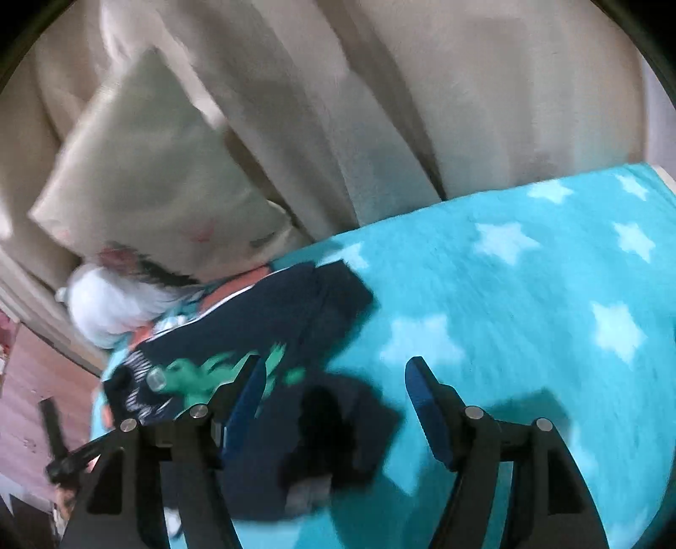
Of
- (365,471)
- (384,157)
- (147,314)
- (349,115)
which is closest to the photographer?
(365,471)

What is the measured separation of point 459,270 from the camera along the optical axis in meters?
0.18

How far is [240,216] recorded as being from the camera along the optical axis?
0.23 m

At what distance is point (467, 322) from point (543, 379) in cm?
6.5

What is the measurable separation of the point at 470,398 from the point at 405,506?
7.4cm

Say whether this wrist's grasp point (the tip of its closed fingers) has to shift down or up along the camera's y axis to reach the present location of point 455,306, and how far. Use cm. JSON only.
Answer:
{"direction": "up", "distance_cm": 2.4}

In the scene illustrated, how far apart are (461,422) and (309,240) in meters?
0.26

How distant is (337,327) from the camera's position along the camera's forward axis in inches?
7.74

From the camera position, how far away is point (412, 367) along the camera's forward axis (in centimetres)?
10.6

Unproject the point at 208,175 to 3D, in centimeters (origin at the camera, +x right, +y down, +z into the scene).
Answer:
(-10.6, -9.4, 18.2)

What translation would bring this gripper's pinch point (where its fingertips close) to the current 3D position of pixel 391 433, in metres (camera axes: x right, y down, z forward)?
(0.033, 0.050, 0.007)

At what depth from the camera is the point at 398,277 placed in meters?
0.20

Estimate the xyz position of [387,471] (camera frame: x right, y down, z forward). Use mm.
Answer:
(31, 107, 123)

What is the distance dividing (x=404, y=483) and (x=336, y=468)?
0.04 m

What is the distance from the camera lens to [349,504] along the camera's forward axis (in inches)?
4.63

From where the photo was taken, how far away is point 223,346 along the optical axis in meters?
0.24

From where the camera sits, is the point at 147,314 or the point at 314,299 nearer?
the point at 314,299

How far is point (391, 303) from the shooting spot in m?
0.19

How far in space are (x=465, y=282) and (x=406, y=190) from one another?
0.365 ft

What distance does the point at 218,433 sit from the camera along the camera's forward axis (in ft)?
0.21

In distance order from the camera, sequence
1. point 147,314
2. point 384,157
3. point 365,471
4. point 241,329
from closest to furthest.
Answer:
point 365,471, point 384,157, point 241,329, point 147,314

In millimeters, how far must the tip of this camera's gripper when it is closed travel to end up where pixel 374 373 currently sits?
48

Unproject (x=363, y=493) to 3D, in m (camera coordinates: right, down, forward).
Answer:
(0.017, 0.122, 0.119)

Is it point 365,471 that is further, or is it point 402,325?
point 402,325

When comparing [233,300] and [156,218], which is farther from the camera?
[233,300]

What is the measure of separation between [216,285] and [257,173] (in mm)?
170

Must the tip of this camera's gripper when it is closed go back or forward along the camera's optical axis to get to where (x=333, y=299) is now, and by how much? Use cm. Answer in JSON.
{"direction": "forward", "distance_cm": 7.9}
